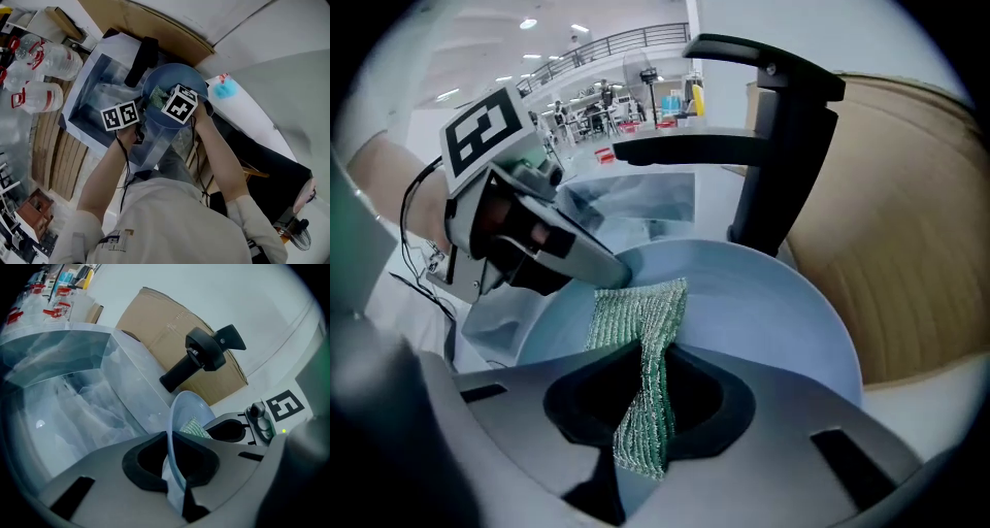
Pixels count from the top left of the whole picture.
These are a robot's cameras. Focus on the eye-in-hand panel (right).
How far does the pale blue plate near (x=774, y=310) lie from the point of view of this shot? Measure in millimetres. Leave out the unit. 109
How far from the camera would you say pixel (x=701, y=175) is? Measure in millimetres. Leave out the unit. 288
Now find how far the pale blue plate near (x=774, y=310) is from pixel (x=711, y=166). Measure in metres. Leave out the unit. 0.336
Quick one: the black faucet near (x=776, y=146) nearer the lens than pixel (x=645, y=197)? Yes.
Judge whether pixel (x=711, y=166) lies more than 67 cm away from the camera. No.
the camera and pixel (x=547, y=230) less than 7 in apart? Yes.
